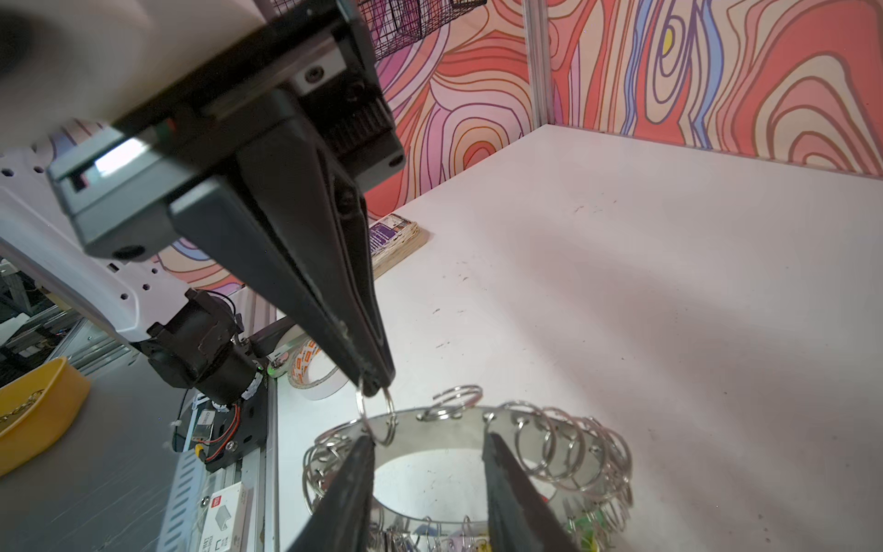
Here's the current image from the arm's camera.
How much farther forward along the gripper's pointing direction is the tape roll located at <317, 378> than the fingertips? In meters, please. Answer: approx. 0.237 meters
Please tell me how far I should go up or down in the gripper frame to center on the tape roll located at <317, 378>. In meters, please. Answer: 0.201 meters down
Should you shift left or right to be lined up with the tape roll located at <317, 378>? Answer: left
